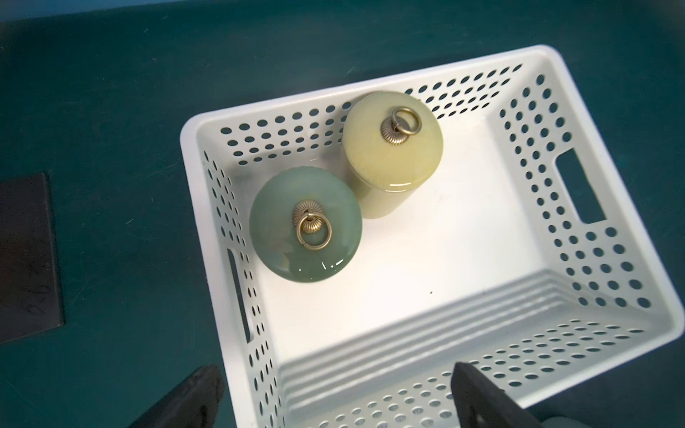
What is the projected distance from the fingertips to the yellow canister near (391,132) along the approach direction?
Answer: Around 4.7 inches forward.
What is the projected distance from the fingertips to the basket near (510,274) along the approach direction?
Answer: Around 5.9 inches forward.
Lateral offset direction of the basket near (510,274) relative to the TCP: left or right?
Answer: Going by the photo, right.
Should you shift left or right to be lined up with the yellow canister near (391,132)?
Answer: The answer is right.
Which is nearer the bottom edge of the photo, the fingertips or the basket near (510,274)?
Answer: The fingertips are nearer the bottom of the photo than the basket near (510,274).
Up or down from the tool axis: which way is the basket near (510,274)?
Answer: Move the gripper down.
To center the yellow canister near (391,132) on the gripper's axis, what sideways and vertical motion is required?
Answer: Shift 1.5 inches right and 2.7 inches up.
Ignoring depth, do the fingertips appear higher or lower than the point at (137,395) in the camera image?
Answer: The fingertips are higher in the camera image.
